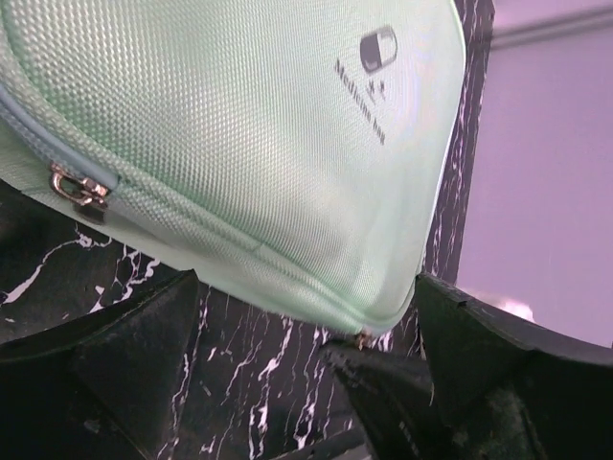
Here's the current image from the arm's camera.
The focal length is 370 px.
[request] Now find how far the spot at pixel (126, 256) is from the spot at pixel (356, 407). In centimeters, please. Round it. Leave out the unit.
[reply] 15
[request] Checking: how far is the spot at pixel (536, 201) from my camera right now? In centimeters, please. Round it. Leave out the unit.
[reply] 65
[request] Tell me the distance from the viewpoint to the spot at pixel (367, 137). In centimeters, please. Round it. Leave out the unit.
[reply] 18
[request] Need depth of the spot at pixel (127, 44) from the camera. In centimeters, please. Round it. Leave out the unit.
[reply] 10
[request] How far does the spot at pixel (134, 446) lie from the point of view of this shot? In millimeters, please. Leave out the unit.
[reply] 98
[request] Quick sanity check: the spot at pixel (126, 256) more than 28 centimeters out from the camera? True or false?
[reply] false
